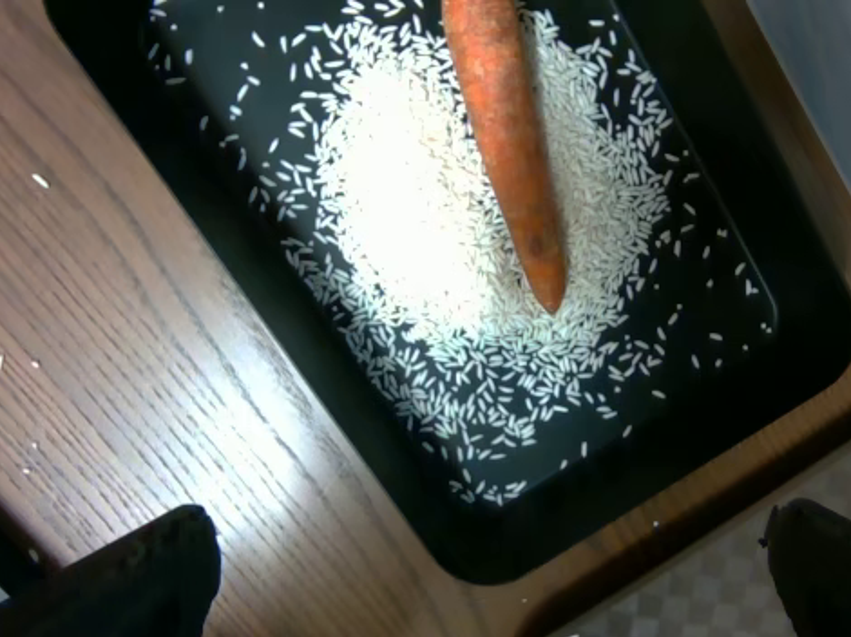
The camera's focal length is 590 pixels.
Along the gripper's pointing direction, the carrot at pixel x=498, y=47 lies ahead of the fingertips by 15.7 centimeters.
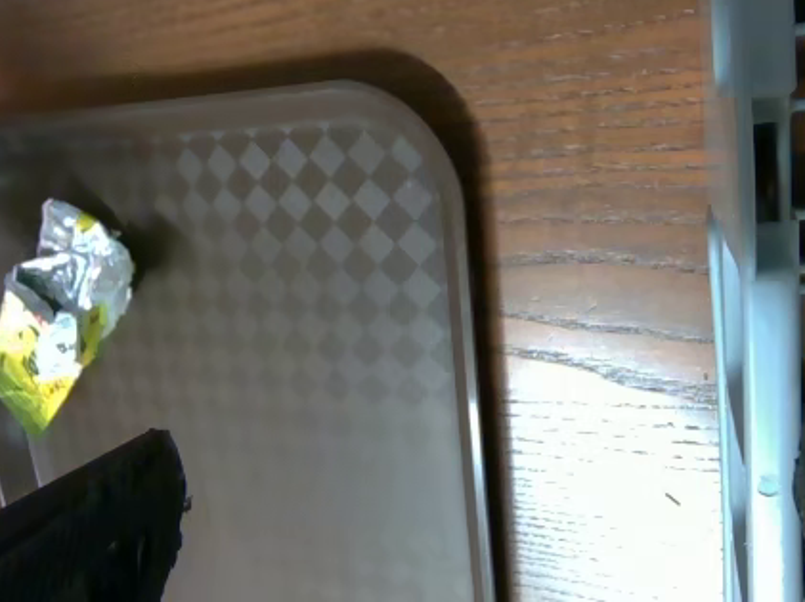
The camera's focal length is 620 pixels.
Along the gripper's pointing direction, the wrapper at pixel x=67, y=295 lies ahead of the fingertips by 17.2 centimeters.
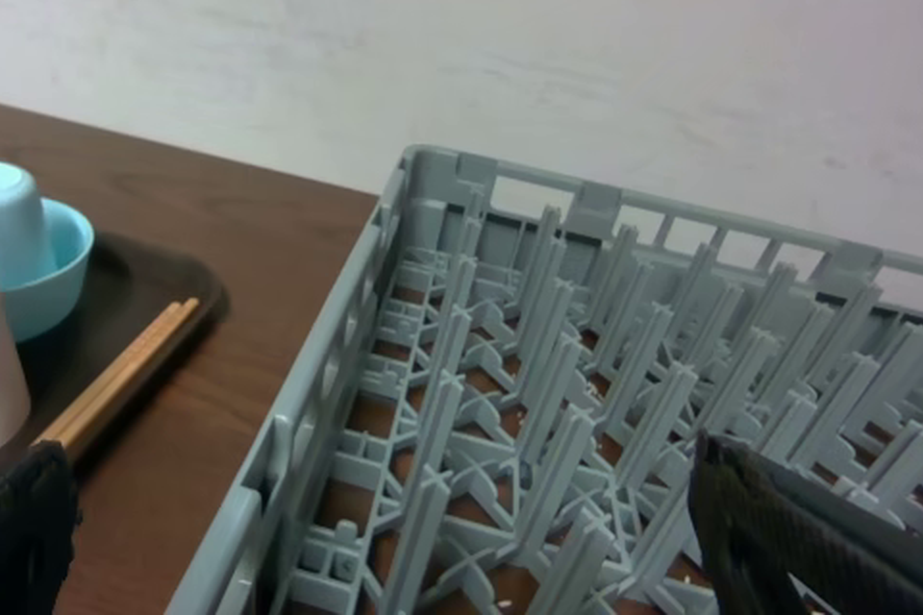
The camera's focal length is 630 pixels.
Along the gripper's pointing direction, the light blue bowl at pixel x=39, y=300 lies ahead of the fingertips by 22.6 centimeters.
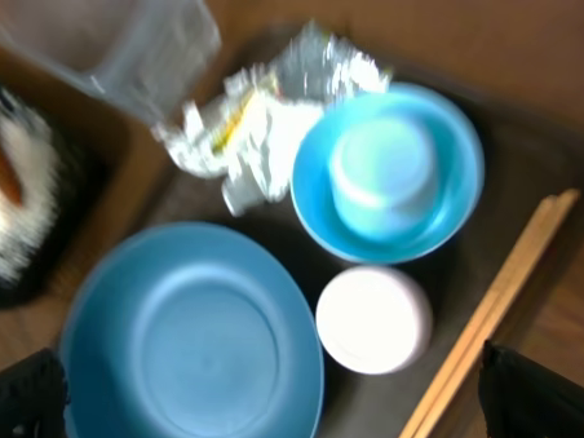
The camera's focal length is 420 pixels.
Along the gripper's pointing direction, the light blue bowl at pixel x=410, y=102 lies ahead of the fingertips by 21.5 centimeters.
